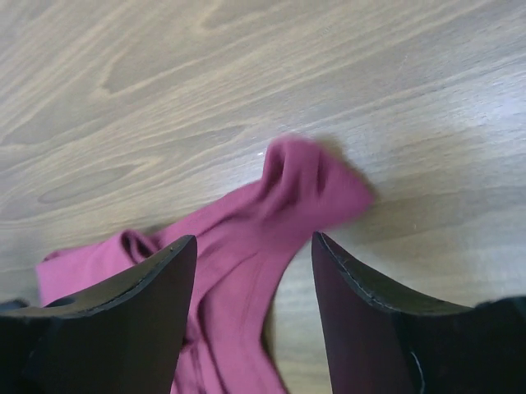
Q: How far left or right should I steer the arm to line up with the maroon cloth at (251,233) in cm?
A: left 0.3 cm
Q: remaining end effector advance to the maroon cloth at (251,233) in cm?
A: 3.5 cm
